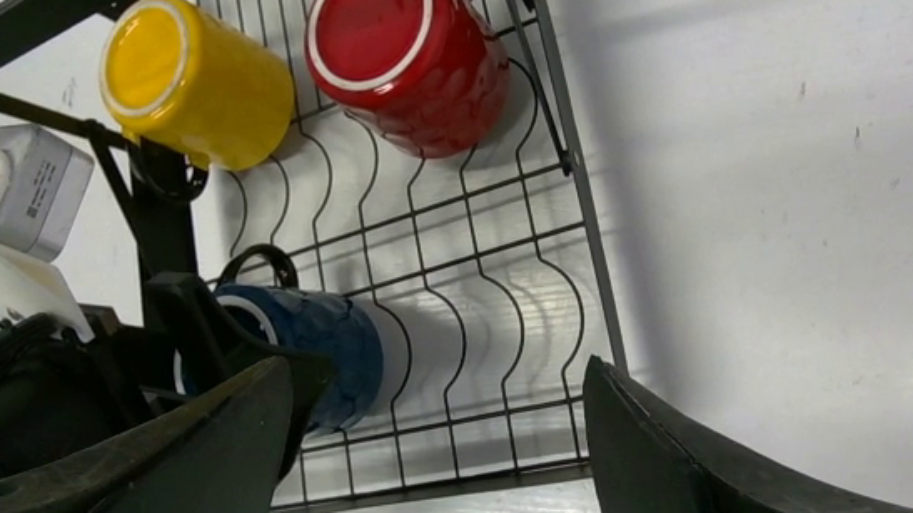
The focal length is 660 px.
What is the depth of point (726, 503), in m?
0.071
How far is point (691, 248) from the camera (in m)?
0.357
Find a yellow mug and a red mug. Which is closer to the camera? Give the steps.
Yellow mug: pixel (189, 86), depth ≈ 36.9 cm
Red mug: pixel (401, 49), depth ≈ 31.0 cm
Compare the depths: 31.0 < 36.9
Closer to the camera: red mug
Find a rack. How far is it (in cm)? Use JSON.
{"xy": [471, 253], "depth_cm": 40.1}
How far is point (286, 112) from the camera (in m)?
0.438
